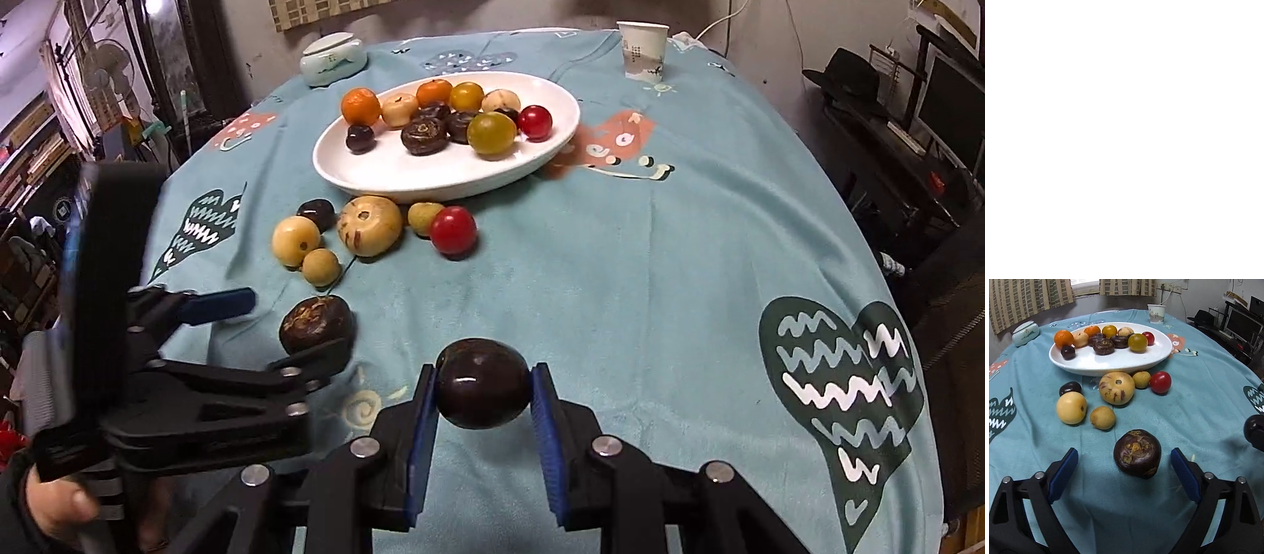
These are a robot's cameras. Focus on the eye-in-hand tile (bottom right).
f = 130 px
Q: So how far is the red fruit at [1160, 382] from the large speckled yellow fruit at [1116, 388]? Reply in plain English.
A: About 5.9 cm.
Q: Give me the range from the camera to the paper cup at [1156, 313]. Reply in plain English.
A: Around 35.8 cm.
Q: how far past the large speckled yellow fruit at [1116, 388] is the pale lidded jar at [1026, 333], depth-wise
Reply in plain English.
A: The pale lidded jar at [1026, 333] is 18.0 cm farther back.
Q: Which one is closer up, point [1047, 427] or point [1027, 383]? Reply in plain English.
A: Point [1047, 427], by the look of it.
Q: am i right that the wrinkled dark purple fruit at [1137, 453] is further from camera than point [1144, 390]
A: no
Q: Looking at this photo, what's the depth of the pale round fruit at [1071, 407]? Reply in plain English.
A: Estimated at 13.3 cm.
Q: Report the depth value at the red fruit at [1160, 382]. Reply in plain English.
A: It's about 16.4 cm away.
